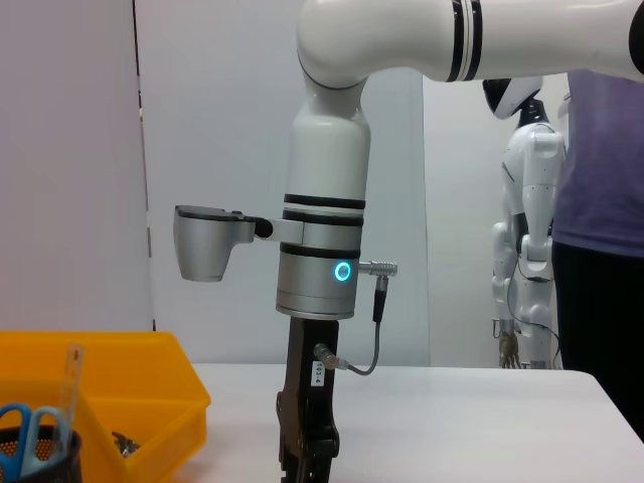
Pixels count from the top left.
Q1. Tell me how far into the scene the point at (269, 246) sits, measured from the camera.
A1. It's about 86.2 cm away.

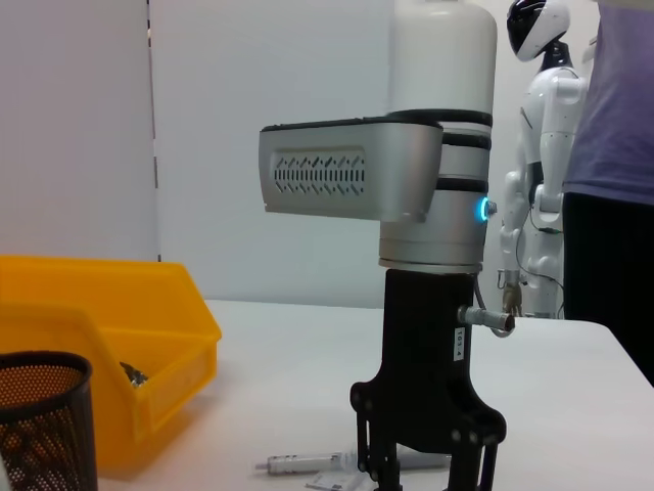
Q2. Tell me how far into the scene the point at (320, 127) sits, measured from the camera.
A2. It's about 29.8 cm away.

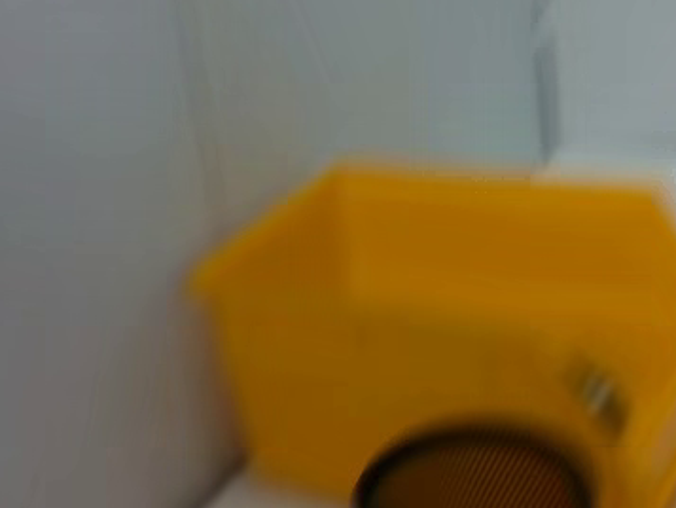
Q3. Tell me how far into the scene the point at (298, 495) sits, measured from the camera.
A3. It's about 54.4 cm away.

